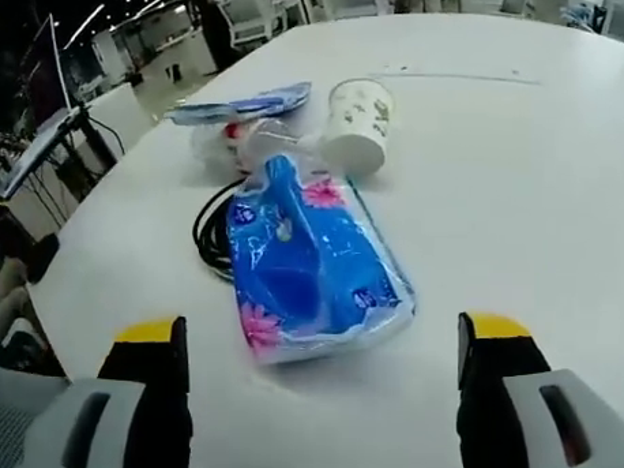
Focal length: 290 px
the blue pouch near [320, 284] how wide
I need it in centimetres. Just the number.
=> 9.6
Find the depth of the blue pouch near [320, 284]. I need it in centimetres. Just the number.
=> 15.0
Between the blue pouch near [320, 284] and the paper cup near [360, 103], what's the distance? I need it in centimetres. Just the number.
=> 16.8
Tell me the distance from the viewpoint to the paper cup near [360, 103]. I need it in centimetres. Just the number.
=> 24.9
